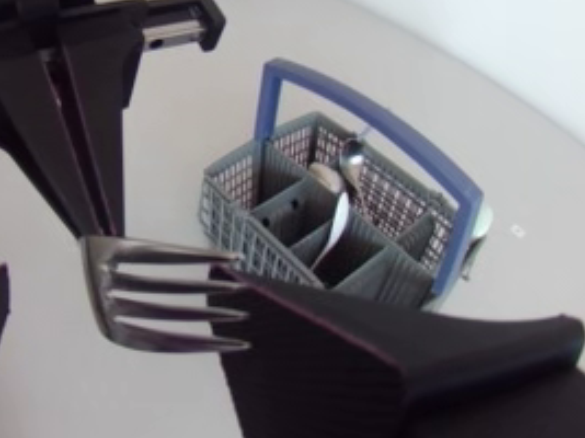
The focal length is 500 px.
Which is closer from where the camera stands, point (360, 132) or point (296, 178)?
point (296, 178)

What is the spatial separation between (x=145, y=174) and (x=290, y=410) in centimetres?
54.6

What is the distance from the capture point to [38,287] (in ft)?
1.520

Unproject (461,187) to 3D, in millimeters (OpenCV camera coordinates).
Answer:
(112, -17, 314)

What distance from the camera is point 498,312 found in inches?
19.85

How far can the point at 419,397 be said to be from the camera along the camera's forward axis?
55 millimetres

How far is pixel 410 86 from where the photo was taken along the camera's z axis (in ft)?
2.533

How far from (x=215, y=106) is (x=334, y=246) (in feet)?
1.114

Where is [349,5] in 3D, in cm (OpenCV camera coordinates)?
(14.0, -42.6, 96.7)

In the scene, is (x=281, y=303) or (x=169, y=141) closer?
(x=281, y=303)

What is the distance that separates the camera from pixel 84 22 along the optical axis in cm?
16.4

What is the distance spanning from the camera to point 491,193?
622mm

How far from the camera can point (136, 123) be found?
65.8cm

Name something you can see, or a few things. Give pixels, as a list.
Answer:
- tines [161, 309]

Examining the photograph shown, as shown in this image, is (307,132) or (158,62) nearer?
(307,132)

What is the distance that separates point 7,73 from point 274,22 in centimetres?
81.6

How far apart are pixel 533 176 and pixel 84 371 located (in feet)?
2.005

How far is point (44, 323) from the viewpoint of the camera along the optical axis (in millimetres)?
439
